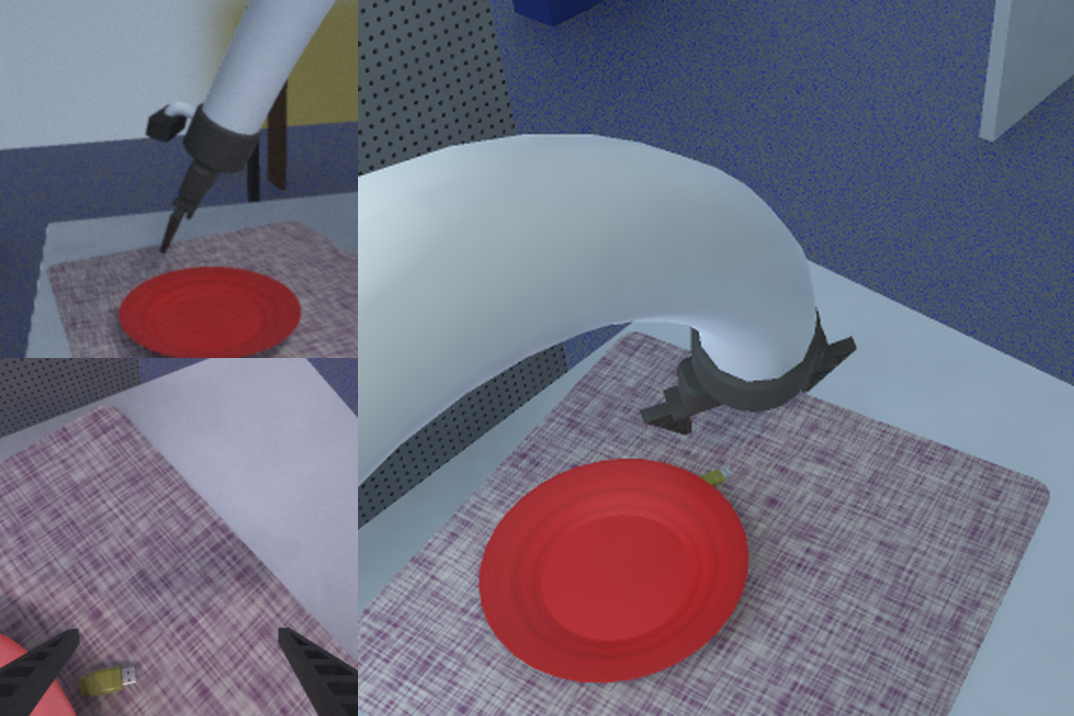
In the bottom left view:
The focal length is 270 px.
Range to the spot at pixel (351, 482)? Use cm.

Roughly 18.9 centimetres.

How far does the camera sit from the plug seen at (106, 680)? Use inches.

Roughly 5.4 inches.

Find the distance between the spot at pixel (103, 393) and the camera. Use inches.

Roughly 24.5 inches.

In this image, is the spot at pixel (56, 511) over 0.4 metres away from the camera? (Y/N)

N.

